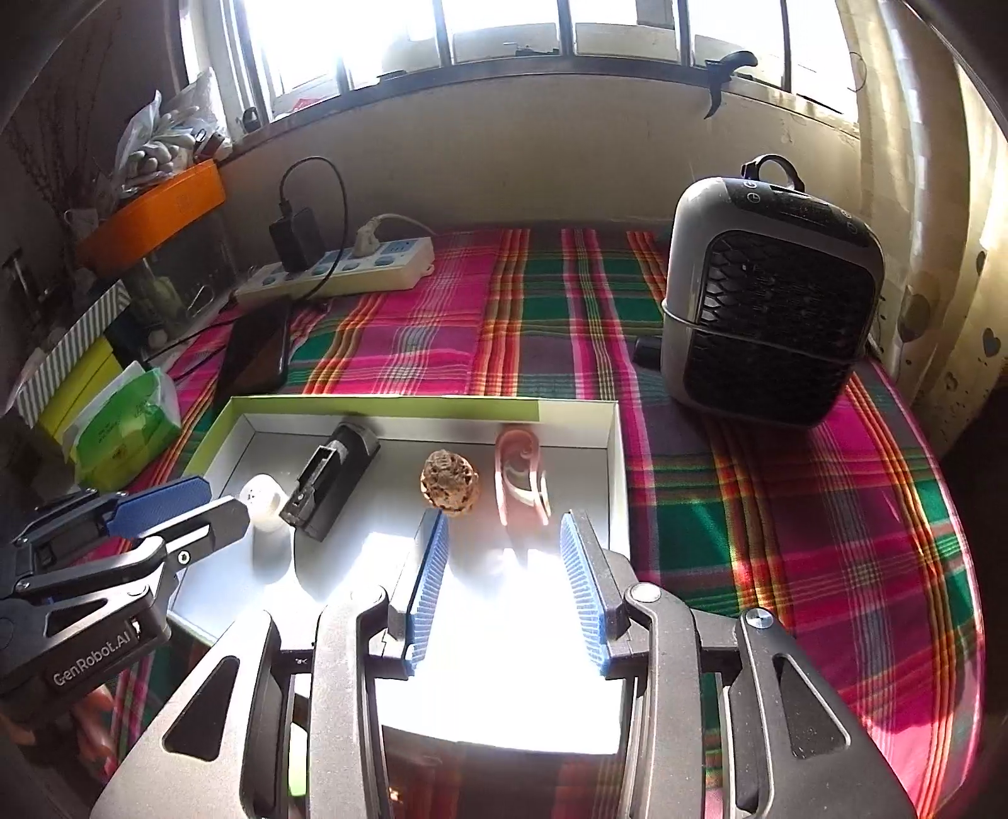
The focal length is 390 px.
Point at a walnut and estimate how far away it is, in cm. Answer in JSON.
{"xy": [449, 482], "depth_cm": 16.5}
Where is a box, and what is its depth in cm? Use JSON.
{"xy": [505, 675], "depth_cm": 13.1}
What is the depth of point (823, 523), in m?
0.15
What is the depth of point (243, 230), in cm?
45.3
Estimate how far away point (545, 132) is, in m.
0.35
